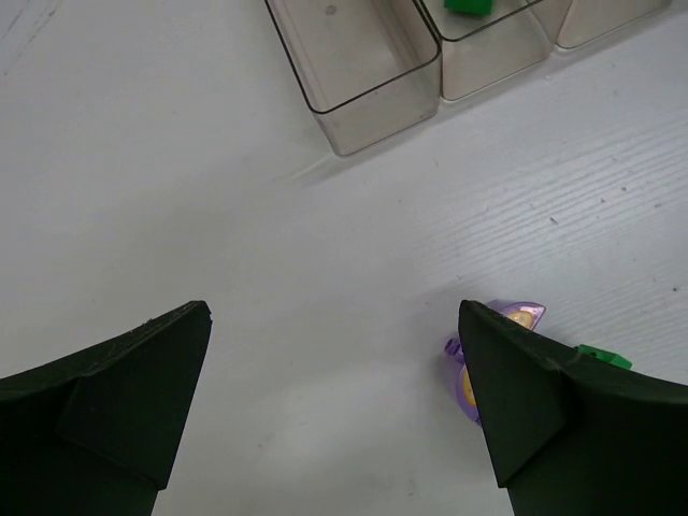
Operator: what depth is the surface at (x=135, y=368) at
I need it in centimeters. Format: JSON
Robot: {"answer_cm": 10.1}
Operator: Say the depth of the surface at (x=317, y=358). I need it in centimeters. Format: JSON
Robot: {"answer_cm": 26.4}
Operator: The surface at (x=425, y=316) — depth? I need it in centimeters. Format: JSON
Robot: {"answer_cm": 25.5}
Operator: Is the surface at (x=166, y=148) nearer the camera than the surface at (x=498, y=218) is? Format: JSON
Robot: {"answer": false}
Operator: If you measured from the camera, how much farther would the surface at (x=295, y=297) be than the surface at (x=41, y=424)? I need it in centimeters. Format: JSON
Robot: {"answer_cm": 20.4}
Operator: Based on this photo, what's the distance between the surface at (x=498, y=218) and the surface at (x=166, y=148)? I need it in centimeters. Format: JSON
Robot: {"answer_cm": 24.4}
